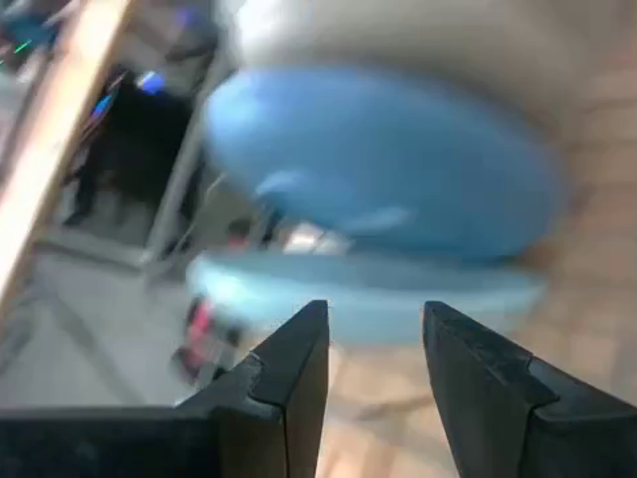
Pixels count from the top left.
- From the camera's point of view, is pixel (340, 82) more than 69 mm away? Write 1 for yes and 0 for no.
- 1
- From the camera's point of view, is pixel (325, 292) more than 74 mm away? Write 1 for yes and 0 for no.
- 1
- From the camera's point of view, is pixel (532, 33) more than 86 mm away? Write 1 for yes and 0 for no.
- 1
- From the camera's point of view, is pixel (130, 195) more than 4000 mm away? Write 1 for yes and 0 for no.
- 0
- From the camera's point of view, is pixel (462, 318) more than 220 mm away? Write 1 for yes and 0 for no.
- 0
